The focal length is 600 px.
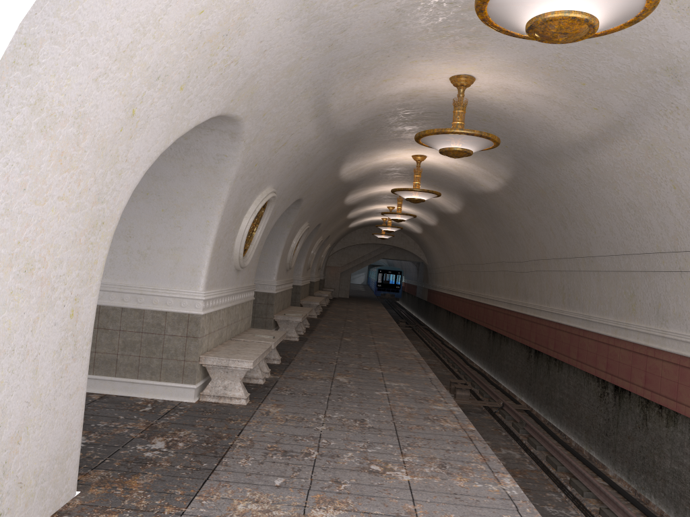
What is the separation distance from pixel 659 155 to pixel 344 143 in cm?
456

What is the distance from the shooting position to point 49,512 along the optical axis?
11.6 ft

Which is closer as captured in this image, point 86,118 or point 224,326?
point 86,118

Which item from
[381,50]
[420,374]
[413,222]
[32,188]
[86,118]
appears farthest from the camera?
[413,222]

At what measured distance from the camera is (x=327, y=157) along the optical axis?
9.62 meters

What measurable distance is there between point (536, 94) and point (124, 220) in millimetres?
4964

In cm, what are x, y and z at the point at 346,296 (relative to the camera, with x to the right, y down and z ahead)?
(9, 214, 3359)

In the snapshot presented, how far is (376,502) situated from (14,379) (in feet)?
8.20

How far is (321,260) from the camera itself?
25729 millimetres

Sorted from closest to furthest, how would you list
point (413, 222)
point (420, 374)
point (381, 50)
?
point (381, 50) < point (420, 374) < point (413, 222)

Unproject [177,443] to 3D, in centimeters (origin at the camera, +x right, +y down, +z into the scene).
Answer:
(-143, 159, 511)

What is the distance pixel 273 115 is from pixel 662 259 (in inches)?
200

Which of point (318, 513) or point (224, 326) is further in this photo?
point (224, 326)

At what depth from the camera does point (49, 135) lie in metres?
2.84

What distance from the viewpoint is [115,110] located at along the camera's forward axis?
10.8 ft

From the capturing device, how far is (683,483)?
696 cm

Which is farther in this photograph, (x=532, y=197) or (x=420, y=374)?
(x=532, y=197)

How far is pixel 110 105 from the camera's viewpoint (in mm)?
3225

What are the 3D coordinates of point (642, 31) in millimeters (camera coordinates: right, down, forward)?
(2457, -1878, 4935)

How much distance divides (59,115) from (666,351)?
7.20 meters

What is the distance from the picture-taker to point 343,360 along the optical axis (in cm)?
1060

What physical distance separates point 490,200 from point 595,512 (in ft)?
24.6

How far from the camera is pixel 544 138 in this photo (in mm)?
8307
